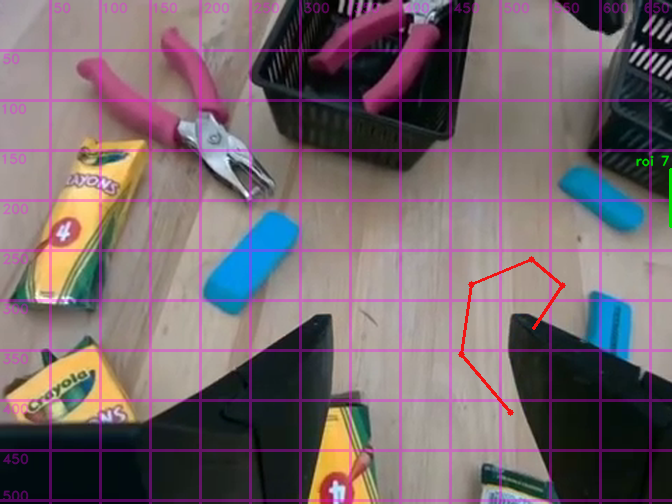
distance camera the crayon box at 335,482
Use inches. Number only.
7.5
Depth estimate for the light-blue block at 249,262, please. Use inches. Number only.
9.4
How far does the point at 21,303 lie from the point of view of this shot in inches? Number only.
8.6
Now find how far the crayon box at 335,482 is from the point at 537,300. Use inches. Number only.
6.2
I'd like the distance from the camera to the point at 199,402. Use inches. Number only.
2.6
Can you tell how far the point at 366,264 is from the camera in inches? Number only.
10.2
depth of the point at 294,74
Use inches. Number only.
11.5
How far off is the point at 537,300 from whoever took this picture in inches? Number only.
10.3
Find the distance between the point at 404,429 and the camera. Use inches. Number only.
8.7
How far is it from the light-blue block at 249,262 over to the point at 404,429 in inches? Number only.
4.5
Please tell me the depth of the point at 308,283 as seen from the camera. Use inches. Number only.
9.8
